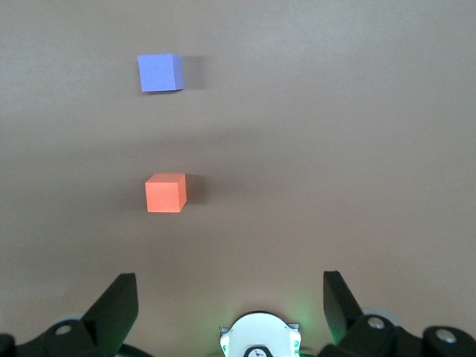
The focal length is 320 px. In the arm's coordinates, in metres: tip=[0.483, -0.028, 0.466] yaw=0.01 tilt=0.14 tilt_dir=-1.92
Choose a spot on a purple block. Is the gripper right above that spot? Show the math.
Purple block: at (160, 72)
Where the gripper would land: (255, 132)
Offset right in the image ≈ -0.157 m
Offset up in the image ≈ 0.114 m
Image right, in the arm's axes = (cos(yaw), sin(yaw)) = (cos(0.01), sin(0.01)) = (1.000, 0.010)
Image up, in the arm's axes = (-sin(yaw), cos(yaw)) = (-0.010, 1.000)
Move = offset right · image right + offset up · image up = -0.157 · (1.000, 0.010) + 0.114 · (-0.010, 1.000) = (-0.158, 0.112) m
Target = tip + move = (0.483, -0.028) + (-0.158, 0.112) = (0.325, 0.084) m
Distance to move = √((-0.158)² + 0.112²) = 0.194 m
Lined up (within 0.02 m)? 0.194 ≥ 0.02, so no
